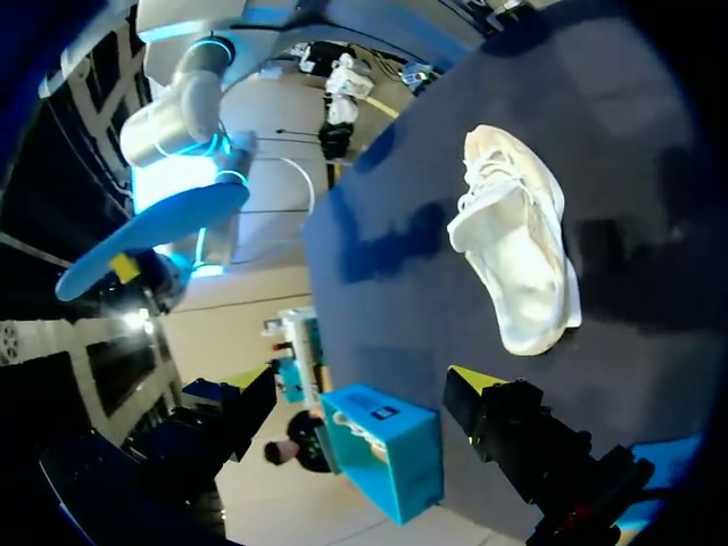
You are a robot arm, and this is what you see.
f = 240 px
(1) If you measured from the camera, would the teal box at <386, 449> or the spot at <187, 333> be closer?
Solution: Measured from the camera, the closer of the teal box at <386, 449> and the spot at <187, 333> is the teal box at <386, 449>.
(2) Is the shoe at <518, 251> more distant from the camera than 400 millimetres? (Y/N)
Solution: N.
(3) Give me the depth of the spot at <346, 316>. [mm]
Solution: The z-distance from the camera to the spot at <346, 316> is 773 millimetres.
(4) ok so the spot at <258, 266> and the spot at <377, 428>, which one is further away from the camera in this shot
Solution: Comparing the spot at <258, 266> with the spot at <377, 428>, the object at greater depth is the spot at <258, 266>.
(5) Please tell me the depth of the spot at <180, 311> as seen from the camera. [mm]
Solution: Along the camera's viewing axis, the spot at <180, 311> is 1692 millimetres out.
